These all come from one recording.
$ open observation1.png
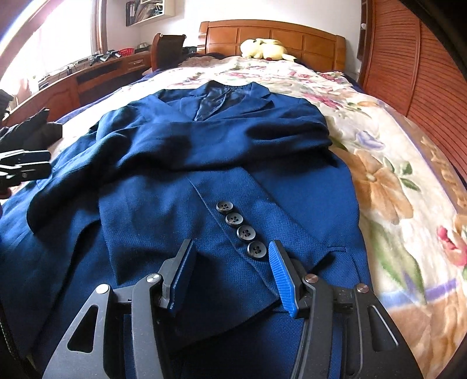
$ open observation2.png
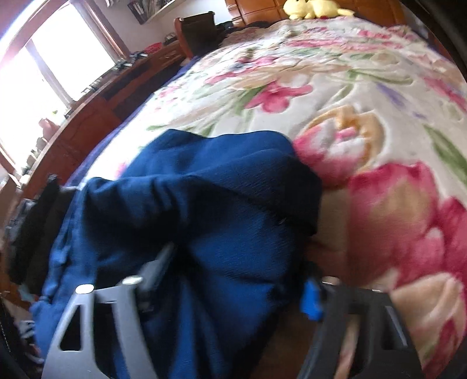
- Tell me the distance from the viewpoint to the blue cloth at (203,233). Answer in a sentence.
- In camera coordinates, the blue cloth at (203,233) has a depth of 0.094 metres.
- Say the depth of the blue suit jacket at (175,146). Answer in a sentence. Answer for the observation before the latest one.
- The blue suit jacket at (175,146) is at a depth of 0.187 metres.
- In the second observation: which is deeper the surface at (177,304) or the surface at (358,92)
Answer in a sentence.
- From the camera's viewpoint, the farther of the surface at (177,304) and the surface at (358,92) is the surface at (358,92).
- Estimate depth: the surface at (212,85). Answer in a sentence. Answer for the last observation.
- From the look of it, the surface at (212,85) is 0.322 metres from the camera.
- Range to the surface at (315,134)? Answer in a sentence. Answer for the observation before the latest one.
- The distance between the lens and the surface at (315,134) is 0.207 metres.
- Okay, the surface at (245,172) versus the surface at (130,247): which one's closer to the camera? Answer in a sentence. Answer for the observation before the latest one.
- Between the surface at (130,247) and the surface at (245,172), the nearer to the camera turns out to be the surface at (130,247).
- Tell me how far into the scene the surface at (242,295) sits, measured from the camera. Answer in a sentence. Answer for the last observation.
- The range from the camera to the surface at (242,295) is 0.079 metres.
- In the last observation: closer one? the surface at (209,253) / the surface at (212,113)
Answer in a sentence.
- Measured from the camera, the closer of the surface at (209,253) and the surface at (212,113) is the surface at (209,253).
